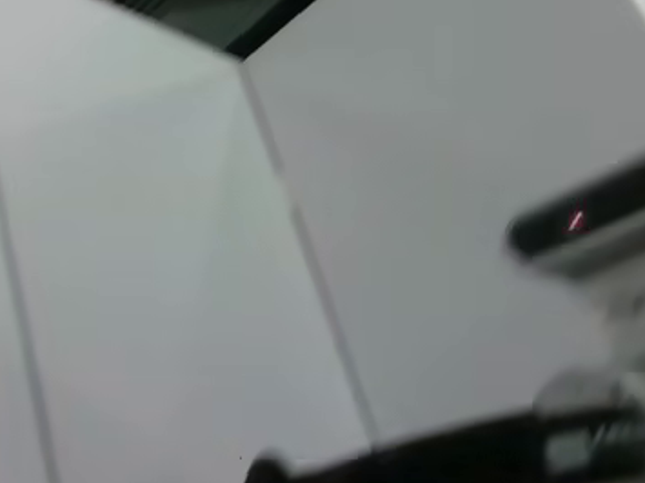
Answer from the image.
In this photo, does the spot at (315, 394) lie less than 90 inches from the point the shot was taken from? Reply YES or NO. YES
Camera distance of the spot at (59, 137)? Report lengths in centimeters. 85 centimeters
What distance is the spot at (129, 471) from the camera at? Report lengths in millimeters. 726 millimeters
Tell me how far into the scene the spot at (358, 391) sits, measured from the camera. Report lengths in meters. 0.97 meters
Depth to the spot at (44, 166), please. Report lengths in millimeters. 819 millimeters
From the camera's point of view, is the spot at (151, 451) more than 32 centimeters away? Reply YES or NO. YES
